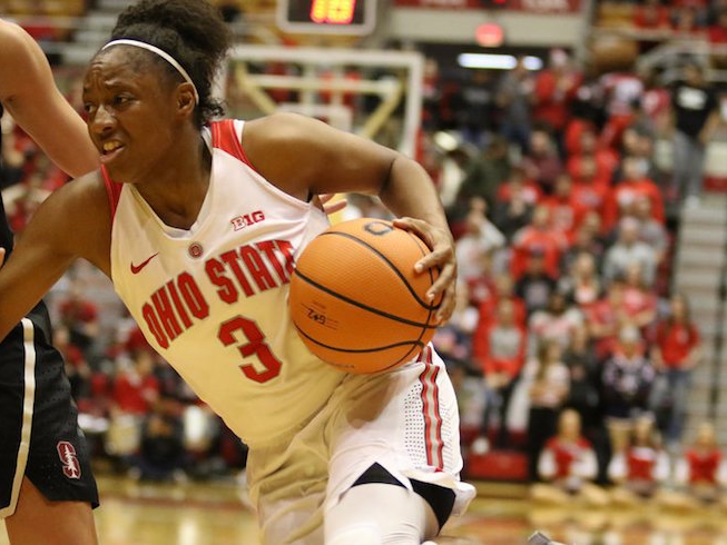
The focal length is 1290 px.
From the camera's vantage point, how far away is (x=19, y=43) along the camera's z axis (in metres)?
3.47

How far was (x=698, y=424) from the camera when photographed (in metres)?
12.7

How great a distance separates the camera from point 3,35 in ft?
11.4

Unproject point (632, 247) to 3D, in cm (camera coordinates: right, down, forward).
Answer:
(279, -26, 1341)

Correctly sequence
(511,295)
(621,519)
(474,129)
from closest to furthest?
(621,519), (511,295), (474,129)

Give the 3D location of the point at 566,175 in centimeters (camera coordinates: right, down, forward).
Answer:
(226, -109, 1445)

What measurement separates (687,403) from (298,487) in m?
9.67

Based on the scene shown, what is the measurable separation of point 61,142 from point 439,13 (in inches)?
595

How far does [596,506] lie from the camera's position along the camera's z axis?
36.5ft

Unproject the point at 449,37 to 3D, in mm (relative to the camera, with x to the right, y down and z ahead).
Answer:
(1208, -3321, 18227)

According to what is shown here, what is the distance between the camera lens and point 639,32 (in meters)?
17.5

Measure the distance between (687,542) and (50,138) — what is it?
7.18 m

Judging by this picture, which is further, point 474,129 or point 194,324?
point 474,129

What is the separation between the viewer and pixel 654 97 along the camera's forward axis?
15752 millimetres

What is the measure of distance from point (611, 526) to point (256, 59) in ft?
19.2

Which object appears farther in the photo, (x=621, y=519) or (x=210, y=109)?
(x=621, y=519)

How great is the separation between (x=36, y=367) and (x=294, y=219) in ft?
2.78

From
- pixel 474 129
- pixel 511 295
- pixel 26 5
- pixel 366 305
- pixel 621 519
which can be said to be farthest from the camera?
pixel 26 5

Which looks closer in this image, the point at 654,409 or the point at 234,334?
the point at 234,334

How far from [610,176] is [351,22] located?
4163 millimetres

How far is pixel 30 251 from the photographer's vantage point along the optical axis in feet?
11.5

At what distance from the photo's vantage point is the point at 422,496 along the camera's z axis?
11.4 ft

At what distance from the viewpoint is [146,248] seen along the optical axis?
352 centimetres
